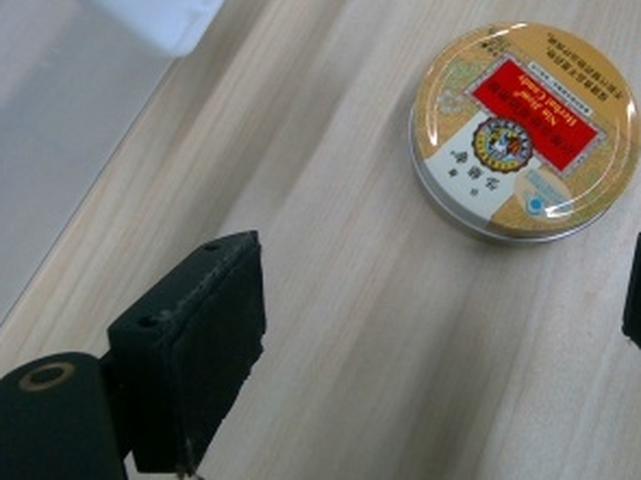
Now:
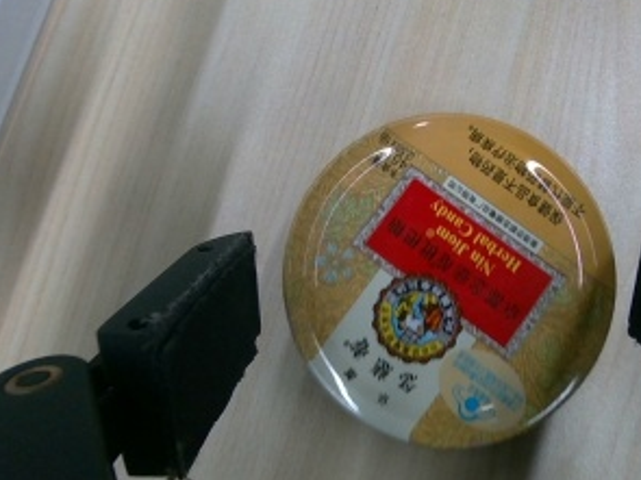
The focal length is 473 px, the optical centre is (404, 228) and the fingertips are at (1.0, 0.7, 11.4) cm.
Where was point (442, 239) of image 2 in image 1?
[524, 99]
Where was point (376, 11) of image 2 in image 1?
out of view
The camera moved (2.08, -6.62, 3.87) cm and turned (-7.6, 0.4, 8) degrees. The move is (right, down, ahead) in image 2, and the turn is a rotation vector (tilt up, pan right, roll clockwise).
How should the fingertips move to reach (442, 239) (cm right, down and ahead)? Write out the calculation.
Match in image 1: (524, 99)
Lens distortion: small
Without the rotation = (524, 99) rotated by (7.6, -0.4, -8) degrees = (502, 13)
Shift in y = 13 - 239 = -226 px
Pixels from centre = 13 - 228 = -215 px
Depth = (focal length · move down - pixels from centre · move ahead) / shift = (473 · (-6.62) - (-215) · 3.87) / (-226) = (-3131.26 - (-832.05)) / (-226) = -2299.21 / (-226) = 10.2 cm
Right of the camera = (x - centre x) · depth / focal length = (442 - 404) · 10.2 / 473 = 0.8 cm
Down from the camera = (y - centre y) · depth / focal length = (239 - 228) · 10.2 / 473 = 0.2 cm
Offset = (right, down, depth) - fingertips = (0.8, 0.2, 10.2) - (1.0, 0.7, 11.4) = (-0.2, -0.5, -1.2) cm
If I closed now, would that point be between the fingertips? yes
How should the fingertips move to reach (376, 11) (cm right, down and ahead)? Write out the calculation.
Match in image 1: out of view, so can't triangulate
Depth by eye ≈ 13.2 cm
Right of the camera = (x - centre x) · depth / focal length = (376 - 404) · 13.2 / 473 = -0.8 cm
Down from the camera = (y - centre y) · depth / focal length = (11 - 228) · 13.2 / 473 = -6.1 cm
Offset = (right, down, depth) - fingertips = (-0.8, -6.1, 13.2) - (1.0, 0.7, 11.4) = (-1.8, -6.8, 1.8) cm
If I closed now, would that point be between the fingertips? no
